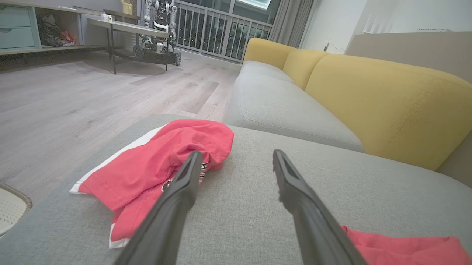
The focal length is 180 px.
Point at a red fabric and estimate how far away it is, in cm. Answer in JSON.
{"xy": [125, 184], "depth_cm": 21.1}
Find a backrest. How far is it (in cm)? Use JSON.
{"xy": [400, 103], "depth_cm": 65.6}
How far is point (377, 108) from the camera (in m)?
0.759
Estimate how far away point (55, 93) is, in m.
1.174
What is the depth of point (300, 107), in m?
0.840
